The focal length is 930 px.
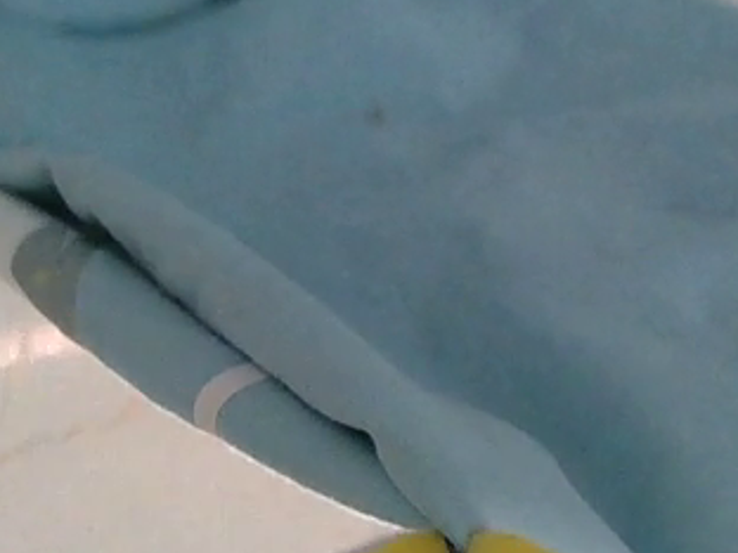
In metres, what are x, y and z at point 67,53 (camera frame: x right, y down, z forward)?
(-0.066, -0.049, 0.208)

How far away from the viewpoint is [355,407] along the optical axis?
117mm

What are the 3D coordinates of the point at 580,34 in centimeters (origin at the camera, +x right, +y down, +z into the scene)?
(5.6, -6.4, 24.1)

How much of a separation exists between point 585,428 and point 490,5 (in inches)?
5.88

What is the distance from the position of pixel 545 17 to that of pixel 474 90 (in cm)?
3.9

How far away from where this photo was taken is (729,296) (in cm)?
16.7

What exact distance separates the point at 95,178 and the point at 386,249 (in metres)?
0.057

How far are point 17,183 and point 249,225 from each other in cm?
4.4

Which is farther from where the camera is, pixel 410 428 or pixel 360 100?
pixel 360 100

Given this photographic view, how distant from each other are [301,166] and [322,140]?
1.0 centimetres

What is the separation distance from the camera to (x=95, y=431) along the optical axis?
0.261 metres

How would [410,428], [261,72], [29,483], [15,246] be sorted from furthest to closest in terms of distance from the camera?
[29,483] > [261,72] > [15,246] > [410,428]

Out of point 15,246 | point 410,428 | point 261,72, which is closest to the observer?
point 410,428

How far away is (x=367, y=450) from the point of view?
0.382 ft

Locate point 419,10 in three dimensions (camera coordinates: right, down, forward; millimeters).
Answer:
(14, -72, 250)

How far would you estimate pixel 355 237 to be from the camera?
190 millimetres

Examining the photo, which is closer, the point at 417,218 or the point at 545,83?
the point at 417,218

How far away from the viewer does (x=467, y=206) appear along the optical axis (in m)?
0.194

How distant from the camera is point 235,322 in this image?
0.134 meters

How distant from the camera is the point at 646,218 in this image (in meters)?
0.185

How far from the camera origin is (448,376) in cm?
16.1
